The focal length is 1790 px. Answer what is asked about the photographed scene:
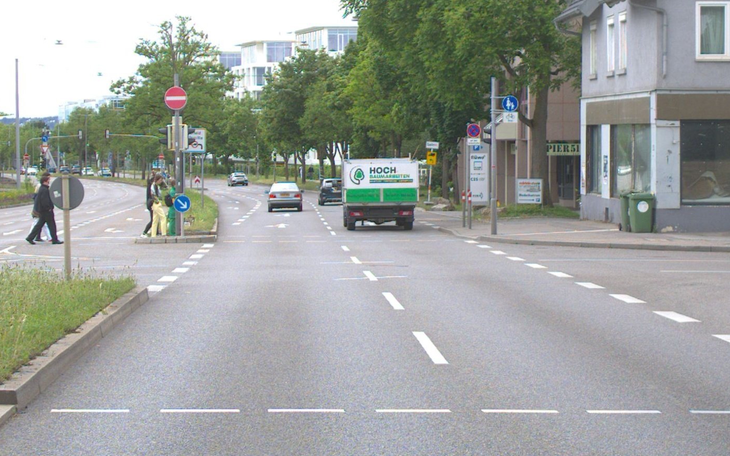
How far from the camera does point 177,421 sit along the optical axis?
1133cm

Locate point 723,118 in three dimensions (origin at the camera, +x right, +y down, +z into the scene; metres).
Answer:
(9.08, -2.76, 45.53)

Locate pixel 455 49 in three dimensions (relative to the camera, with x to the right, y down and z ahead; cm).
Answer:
(313, -618, 6236)

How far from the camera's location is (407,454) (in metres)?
9.95

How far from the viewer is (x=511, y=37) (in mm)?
60263

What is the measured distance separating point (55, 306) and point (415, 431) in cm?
646

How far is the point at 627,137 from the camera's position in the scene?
51.9m

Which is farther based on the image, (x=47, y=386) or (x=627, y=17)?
(x=627, y=17)

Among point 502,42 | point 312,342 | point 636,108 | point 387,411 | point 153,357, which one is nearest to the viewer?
point 387,411

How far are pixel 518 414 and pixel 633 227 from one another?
37054 mm

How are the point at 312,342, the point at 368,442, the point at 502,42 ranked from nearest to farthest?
the point at 368,442 → the point at 312,342 → the point at 502,42

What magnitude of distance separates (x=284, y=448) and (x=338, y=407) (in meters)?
1.89

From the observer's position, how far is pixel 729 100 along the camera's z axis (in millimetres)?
45477

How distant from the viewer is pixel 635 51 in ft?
165

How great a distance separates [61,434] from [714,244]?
3022cm

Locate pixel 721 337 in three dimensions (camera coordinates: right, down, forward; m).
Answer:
(3.56, 1.09, 17.96)

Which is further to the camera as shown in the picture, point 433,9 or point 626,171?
point 433,9

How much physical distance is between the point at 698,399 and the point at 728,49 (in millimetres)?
34263

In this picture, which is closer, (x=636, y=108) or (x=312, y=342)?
(x=312, y=342)

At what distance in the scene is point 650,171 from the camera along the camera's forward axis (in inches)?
1930

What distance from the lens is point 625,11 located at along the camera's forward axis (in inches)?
2036

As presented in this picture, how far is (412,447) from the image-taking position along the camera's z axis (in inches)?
408

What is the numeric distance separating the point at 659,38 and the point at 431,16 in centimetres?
1727
